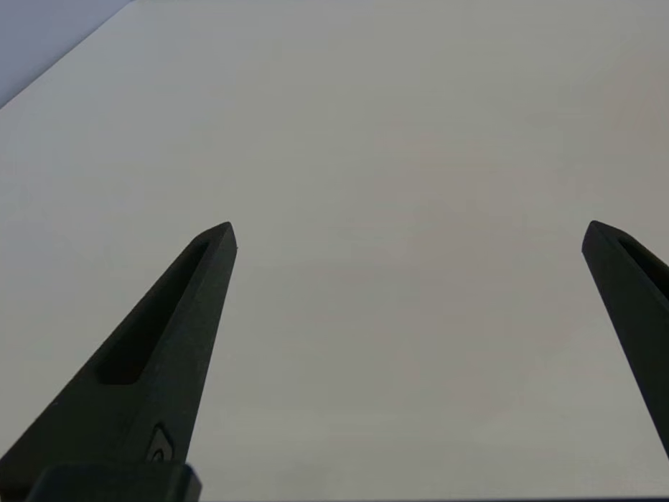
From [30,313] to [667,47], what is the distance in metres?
0.532

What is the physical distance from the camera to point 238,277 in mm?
245

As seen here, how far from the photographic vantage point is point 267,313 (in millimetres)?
226

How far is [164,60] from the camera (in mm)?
461

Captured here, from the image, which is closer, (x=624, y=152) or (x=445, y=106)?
(x=624, y=152)

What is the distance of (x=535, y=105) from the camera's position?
0.344m

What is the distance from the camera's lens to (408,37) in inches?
18.06

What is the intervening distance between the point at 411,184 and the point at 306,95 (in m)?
0.147

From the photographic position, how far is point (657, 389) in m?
0.083

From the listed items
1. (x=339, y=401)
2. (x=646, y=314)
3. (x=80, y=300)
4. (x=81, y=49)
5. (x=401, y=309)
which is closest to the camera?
(x=646, y=314)

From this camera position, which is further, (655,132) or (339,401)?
(655,132)

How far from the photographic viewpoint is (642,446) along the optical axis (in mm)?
160

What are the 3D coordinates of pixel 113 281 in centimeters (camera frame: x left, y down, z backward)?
(11.4, 1.6, -25.2)

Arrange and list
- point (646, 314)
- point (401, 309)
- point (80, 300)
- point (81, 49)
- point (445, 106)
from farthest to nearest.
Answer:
1. point (81, 49)
2. point (445, 106)
3. point (80, 300)
4. point (401, 309)
5. point (646, 314)

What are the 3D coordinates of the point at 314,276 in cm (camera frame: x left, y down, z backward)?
(1.0, 1.3, -24.0)

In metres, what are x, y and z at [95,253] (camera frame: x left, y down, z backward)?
(0.131, 0.002, -0.269)

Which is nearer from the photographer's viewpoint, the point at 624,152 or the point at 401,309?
the point at 401,309

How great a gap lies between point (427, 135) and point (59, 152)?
0.264 meters

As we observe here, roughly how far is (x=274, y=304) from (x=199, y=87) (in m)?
0.260

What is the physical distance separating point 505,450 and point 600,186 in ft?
0.600

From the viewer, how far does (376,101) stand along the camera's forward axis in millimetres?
368

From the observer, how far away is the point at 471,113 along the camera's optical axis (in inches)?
13.43

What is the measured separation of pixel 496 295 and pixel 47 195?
0.933 ft
